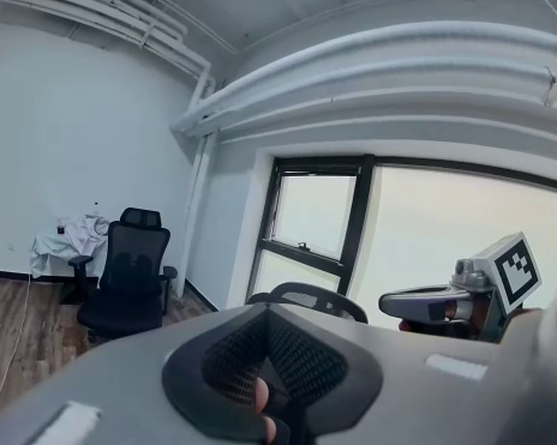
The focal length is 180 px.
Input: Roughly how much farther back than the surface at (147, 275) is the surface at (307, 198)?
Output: 0.45 m
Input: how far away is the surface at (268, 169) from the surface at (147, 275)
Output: 1.44 m
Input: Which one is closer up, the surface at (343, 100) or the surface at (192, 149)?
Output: The surface at (343, 100)
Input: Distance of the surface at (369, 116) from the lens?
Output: 1.02 m
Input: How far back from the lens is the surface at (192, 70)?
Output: 1.54 m
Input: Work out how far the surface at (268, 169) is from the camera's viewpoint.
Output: 1.75 m
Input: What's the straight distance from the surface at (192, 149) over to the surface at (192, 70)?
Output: 0.97 m
